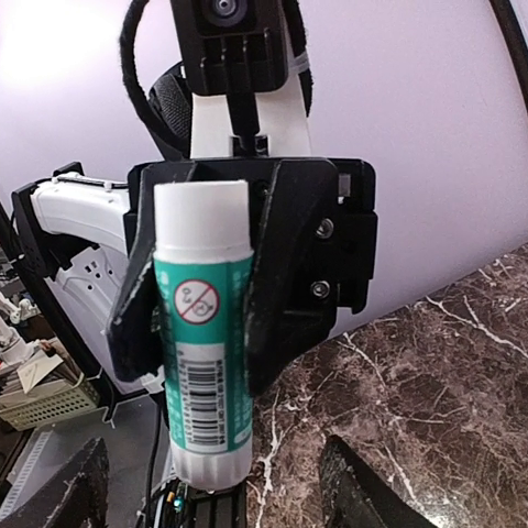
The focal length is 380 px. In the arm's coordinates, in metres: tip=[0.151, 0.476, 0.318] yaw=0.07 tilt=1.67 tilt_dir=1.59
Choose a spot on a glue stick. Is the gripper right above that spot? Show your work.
Glue stick: at (202, 224)
Going straight down, the gripper lands at: (214, 456)
Gap right in the picture ≈ 0.024 m, ignoring height (the point only appears left of the landing spot because of the viewpoint)
Gap up in the picture ≈ 0.006 m
Picture right, in the arm's axes = (cos(yaw), sin(yaw)) = (cos(0.07), sin(0.07)) = (0.998, 0.070)
Picture up, in the arm's axes = (-sin(yaw), cos(yaw)) = (-0.070, 0.998)
Move = gap right × picture right + gap up × picture up = 0.024 × (0.998, 0.070) + 0.006 × (-0.070, 0.998) = (0.024, 0.008) m
Goal = tip + move = (0.151, 0.476) + (0.024, 0.008) = (0.175, 0.484) m
Distance to move = √(0.024² + 0.008²) = 0.025 m
Lined up (within 0.02 m)? 0.025 ≥ 0.02, so no
